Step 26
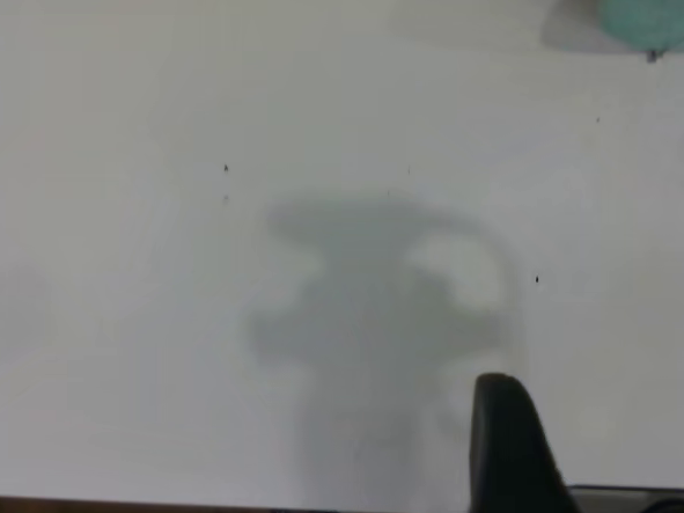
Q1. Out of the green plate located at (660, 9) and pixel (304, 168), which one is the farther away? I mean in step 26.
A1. pixel (304, 168)

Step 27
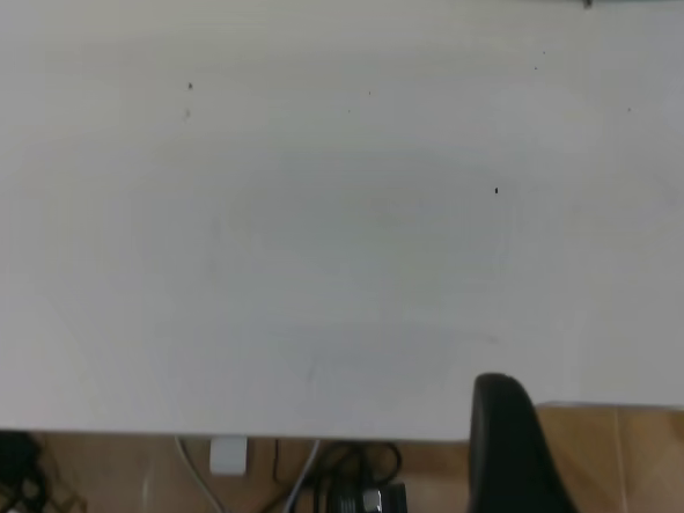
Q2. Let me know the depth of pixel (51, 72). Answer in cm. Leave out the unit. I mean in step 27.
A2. 49.4

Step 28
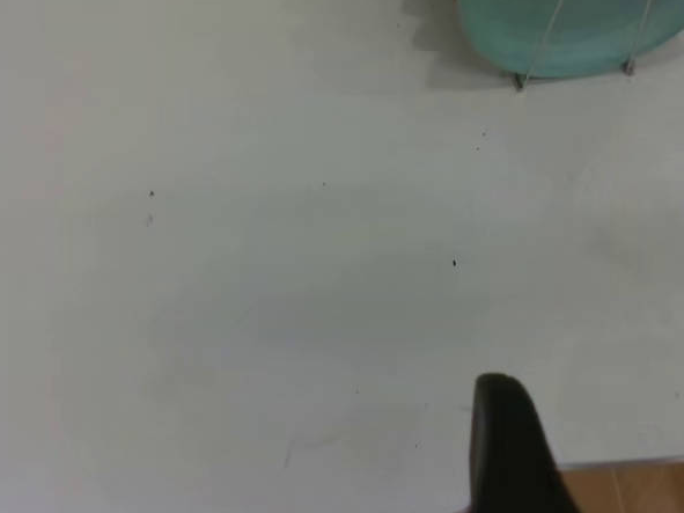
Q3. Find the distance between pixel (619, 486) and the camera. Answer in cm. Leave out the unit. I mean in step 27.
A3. 114.4

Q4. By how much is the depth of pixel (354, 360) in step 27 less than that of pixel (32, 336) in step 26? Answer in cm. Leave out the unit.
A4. 7.5

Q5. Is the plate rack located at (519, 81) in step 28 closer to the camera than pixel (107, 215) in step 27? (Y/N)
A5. N

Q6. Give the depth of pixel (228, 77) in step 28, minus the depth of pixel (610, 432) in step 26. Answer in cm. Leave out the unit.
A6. 9.1

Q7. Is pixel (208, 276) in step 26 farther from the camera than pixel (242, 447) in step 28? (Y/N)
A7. Y

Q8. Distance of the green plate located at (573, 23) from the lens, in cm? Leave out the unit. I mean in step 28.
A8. 49.1

